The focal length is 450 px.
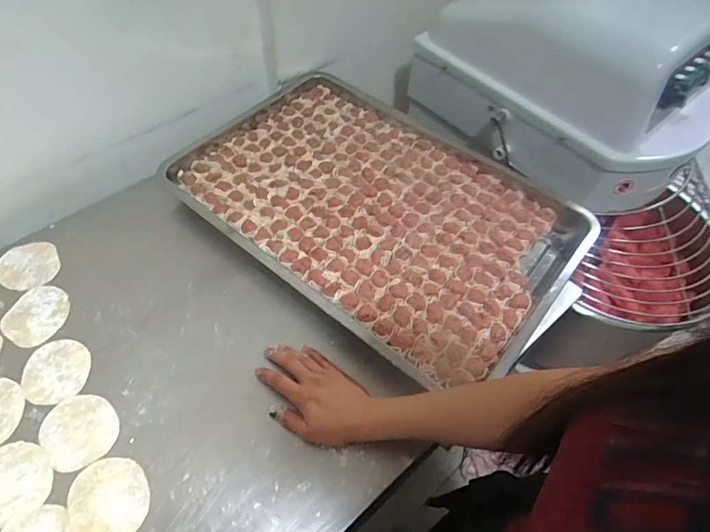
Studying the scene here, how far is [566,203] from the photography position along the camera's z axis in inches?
26.73

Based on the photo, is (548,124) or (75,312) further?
(548,124)

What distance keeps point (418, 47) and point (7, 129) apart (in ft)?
2.284

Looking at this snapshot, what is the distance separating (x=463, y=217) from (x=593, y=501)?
19.38 inches

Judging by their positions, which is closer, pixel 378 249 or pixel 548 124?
pixel 378 249

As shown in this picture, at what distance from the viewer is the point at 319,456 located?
0.515 metres

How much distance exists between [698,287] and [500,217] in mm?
447

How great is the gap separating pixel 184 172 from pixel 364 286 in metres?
0.350

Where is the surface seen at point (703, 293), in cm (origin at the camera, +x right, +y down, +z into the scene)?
(63.6, 5.0, 81.5)

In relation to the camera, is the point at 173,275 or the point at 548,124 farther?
the point at 548,124

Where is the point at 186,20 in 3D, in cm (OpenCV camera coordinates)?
(-25.3, -36.9, 67.1)

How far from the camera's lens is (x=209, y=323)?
0.599 metres

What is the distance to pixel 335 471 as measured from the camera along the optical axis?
50.6cm

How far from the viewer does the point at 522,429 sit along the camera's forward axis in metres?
0.393

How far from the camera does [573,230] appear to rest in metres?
0.671

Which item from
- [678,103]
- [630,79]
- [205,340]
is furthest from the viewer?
[630,79]

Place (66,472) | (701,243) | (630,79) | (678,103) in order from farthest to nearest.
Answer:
(630,79) > (701,243) > (678,103) > (66,472)

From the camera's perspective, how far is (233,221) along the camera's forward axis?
65.8cm

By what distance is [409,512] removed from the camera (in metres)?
1.148

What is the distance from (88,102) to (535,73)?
81.9 cm

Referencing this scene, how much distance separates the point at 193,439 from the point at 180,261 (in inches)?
9.88

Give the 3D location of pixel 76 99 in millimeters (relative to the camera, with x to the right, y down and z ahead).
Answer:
(-420, -252, 674)

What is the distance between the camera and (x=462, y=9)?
0.712 metres
